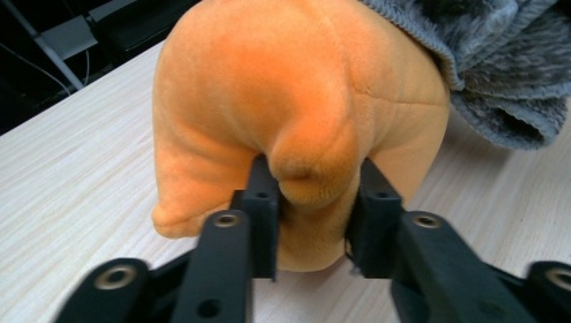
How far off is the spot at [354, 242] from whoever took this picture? approx. 0.080 m
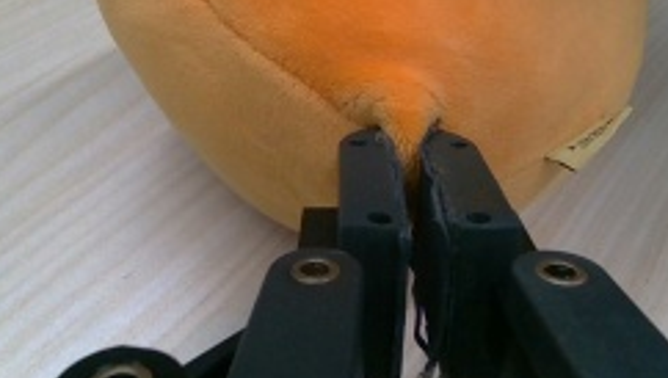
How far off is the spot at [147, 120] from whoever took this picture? approx. 0.198 m
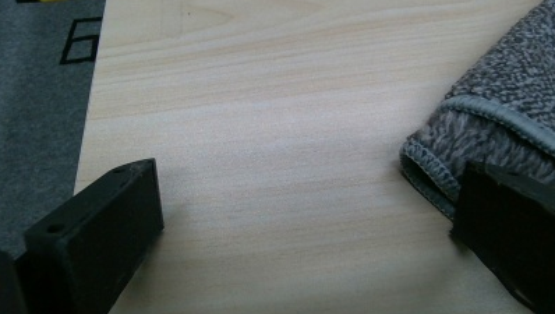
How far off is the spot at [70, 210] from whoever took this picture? approx. 0.063 m
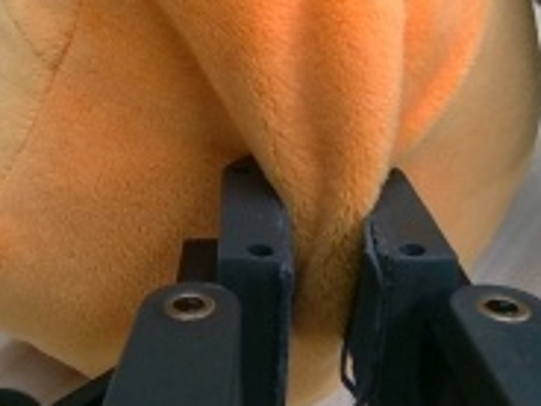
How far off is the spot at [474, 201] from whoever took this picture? approx. 0.135 m
